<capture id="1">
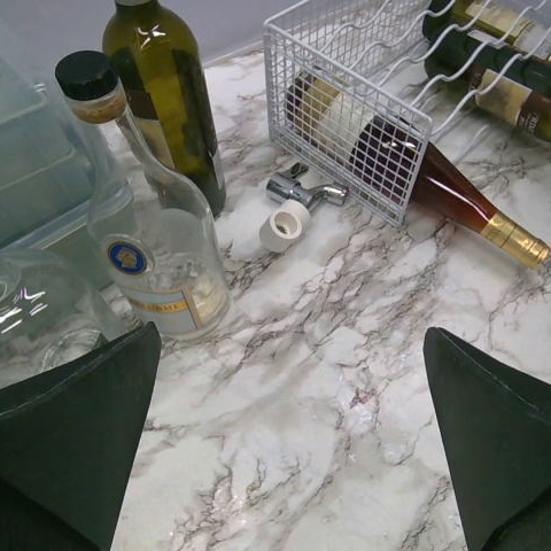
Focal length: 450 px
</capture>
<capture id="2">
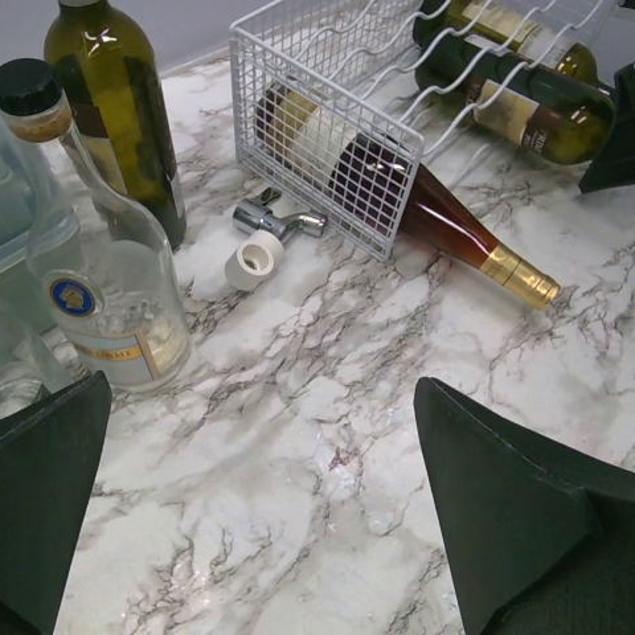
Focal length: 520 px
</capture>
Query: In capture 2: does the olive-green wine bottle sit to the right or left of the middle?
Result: left
